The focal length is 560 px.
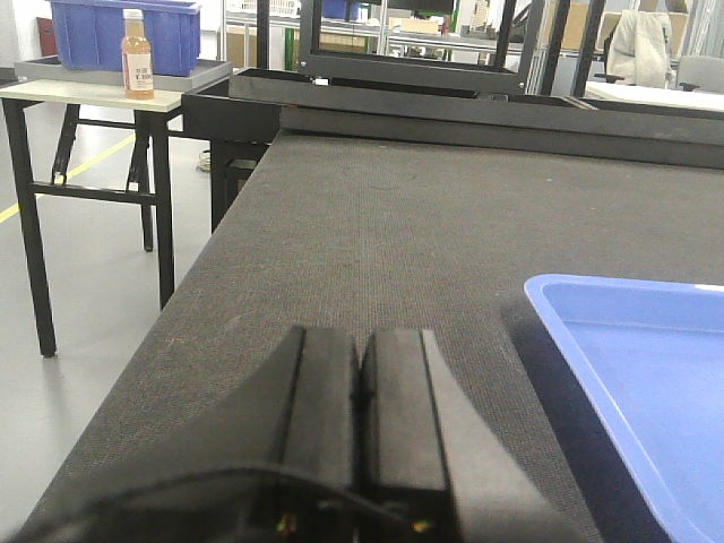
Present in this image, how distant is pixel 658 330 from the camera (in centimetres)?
42.5

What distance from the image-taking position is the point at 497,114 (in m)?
0.942

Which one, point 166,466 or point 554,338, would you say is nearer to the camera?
point 166,466

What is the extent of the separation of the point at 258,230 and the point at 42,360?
1247 millimetres

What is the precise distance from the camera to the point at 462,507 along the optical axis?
0.215 ft

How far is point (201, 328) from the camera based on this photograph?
14.78 inches

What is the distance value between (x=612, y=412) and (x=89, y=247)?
2.207 metres

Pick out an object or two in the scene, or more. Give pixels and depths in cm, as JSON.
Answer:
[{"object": "blue tray", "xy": [645, 386], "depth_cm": 36.1}, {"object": "small side table", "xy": [92, 95], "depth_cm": 120.6}, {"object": "darker blue bin", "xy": [91, 39], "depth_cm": 130.3}, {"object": "bottle", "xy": [137, 51], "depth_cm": 119.1}]

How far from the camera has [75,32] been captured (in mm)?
1289

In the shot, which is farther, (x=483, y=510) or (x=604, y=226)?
(x=604, y=226)

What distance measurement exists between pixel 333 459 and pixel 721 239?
70.8cm

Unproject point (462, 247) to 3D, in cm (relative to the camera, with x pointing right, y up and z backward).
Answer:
(11.2, 0.0, -55.2)

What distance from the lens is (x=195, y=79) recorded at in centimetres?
134.1

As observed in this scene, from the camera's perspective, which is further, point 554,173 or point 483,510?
point 554,173

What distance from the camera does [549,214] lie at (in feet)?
2.197

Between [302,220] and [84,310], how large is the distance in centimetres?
141.3

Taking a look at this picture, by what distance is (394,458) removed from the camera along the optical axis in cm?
7.4

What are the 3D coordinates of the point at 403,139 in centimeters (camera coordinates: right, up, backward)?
(9.3, 18.3, -95.5)
